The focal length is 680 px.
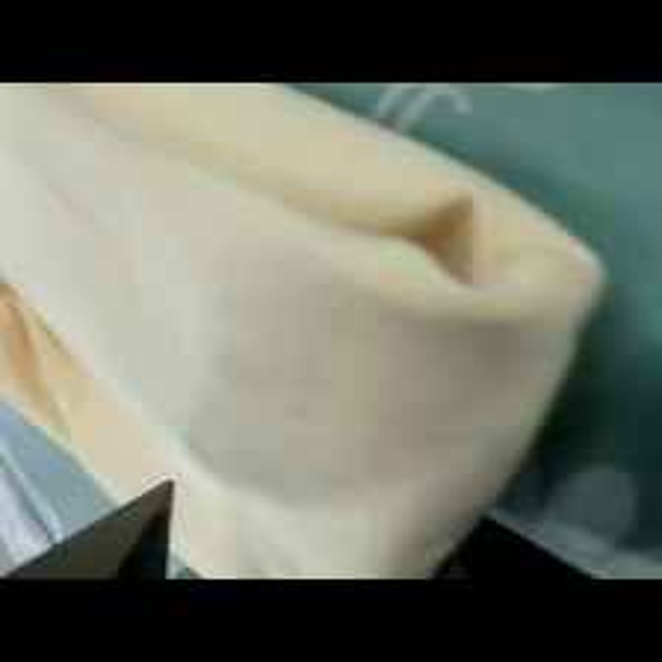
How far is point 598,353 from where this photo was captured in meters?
0.112

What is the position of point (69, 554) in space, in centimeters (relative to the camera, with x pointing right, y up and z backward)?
(-4.5, -3.9, -14.1)

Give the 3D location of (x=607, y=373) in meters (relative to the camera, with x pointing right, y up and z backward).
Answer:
(0.053, -0.001, -0.113)

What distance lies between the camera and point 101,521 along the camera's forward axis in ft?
0.523

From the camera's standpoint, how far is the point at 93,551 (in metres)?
0.143

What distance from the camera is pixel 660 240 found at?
96 millimetres

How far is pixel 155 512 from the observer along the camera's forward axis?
17.2cm

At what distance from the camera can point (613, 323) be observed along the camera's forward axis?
0.354 ft

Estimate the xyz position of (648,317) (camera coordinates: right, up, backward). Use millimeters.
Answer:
(55, 8, -103)

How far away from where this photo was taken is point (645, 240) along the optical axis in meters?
0.098

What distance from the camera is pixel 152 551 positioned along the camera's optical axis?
0.563ft

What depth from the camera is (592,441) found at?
12.1cm
